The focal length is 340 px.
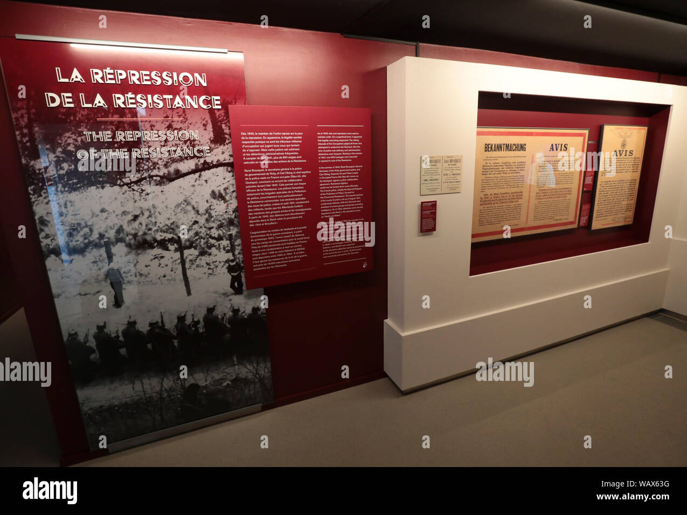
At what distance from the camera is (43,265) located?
1.98m

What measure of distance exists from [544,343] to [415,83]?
2.71 m

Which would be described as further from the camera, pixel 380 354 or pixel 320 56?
pixel 380 354

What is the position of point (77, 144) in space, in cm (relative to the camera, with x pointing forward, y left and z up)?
(188, 146, 62)

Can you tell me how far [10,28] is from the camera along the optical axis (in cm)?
171

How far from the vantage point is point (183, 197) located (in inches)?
84.0

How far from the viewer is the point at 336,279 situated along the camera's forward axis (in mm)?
2672

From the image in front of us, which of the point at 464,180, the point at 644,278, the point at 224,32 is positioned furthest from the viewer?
the point at 644,278

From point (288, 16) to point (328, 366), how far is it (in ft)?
8.11

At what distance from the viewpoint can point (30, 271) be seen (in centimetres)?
197

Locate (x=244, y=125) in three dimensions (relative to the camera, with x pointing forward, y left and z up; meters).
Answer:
(2.13, 0.61, 0.82)

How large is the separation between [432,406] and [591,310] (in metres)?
2.17

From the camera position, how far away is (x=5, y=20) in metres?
1.70

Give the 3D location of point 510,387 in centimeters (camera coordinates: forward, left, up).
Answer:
(286, -141, -109)

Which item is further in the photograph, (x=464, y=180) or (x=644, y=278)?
(x=644, y=278)

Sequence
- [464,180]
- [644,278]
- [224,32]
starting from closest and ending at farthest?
[224,32] → [464,180] → [644,278]

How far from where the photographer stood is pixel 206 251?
2257 mm

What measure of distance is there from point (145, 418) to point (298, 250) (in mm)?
1553

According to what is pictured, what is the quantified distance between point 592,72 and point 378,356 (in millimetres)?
3369

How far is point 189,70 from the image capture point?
200cm

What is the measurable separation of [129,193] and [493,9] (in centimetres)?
246

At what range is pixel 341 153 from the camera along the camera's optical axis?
2397mm
